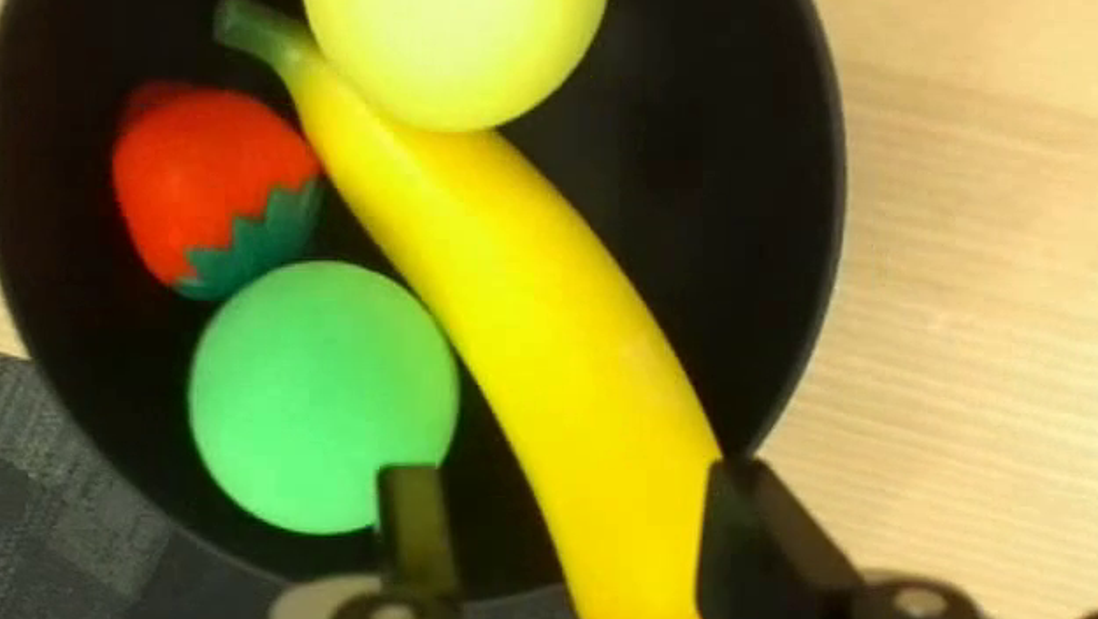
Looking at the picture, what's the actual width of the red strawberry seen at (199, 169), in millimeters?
48 millimeters.
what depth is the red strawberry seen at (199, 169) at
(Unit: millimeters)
287 millimeters.
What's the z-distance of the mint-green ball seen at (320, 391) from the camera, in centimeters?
27.3 centimeters.
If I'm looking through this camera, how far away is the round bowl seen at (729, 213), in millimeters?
278 millimeters.
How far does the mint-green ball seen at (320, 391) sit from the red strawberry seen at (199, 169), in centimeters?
6.0 centimeters.
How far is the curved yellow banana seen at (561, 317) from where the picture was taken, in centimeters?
24.9 centimeters.
